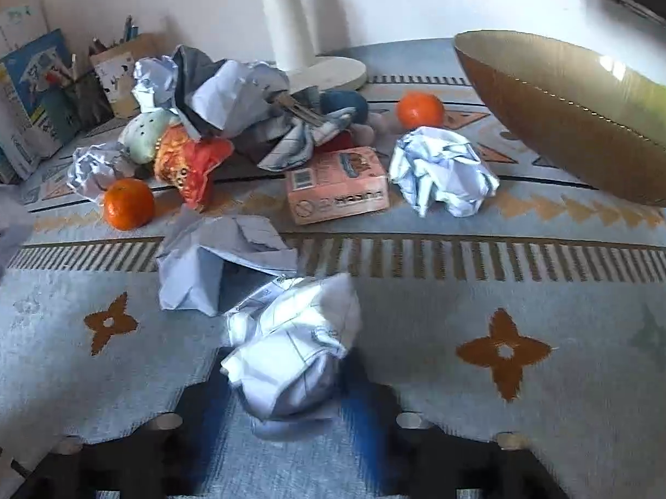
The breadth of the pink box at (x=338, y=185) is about 56mm.
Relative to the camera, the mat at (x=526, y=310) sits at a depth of 123mm.
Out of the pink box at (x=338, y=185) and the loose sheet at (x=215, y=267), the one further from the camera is the pink box.
